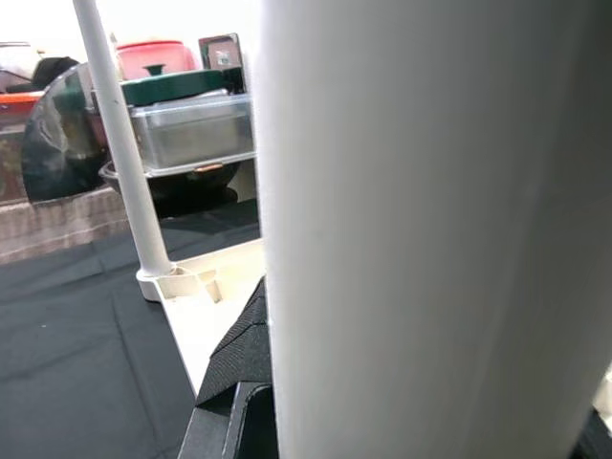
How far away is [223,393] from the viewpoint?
0.07 meters

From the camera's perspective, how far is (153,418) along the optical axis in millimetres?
345

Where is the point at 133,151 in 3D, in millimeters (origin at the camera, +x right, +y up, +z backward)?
(-201, 88, -461)

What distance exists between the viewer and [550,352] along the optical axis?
4.8cm

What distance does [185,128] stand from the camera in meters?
0.79

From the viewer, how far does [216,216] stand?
0.76 m

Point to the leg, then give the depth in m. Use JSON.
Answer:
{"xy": [430, 229], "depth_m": 0.041}

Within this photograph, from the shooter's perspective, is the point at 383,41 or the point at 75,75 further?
the point at 75,75

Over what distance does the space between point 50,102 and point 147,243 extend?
2.289 feet

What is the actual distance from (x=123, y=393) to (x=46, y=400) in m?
0.07

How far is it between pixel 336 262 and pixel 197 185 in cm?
83.1

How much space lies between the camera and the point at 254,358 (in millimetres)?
68

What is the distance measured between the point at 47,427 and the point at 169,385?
104mm

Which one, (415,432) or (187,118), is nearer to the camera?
(415,432)

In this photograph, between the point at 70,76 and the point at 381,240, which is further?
the point at 70,76

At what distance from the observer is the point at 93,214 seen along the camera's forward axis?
3.368ft

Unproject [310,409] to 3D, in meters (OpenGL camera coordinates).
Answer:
(0.001, -0.027, -0.056)

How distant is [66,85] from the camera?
0.97 m
